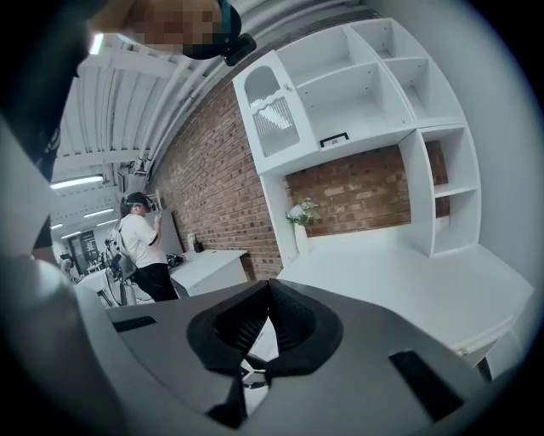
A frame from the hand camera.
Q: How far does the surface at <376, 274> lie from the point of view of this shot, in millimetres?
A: 388 millimetres.
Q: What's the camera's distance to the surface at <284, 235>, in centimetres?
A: I'd estimate 69.0 centimetres.
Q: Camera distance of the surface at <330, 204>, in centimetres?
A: Close to 75.0 centimetres.
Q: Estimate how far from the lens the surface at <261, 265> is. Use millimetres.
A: Close to 1149 millimetres.
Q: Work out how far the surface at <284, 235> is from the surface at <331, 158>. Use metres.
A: Approximately 0.480 metres.
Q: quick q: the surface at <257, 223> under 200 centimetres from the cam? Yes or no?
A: Yes.
